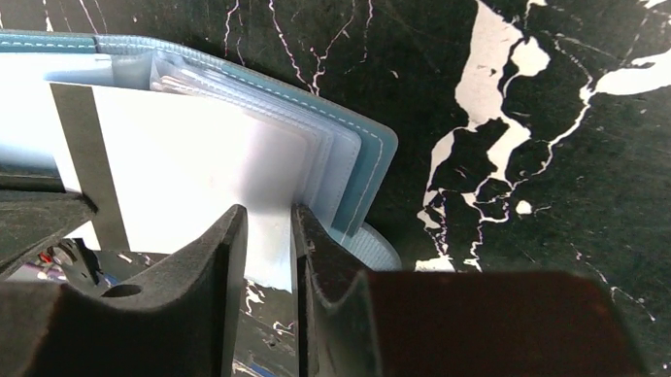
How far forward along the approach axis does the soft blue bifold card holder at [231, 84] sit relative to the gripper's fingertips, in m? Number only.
0.022
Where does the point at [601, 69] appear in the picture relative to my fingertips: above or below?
above
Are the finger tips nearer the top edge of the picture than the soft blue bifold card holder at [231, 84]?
no
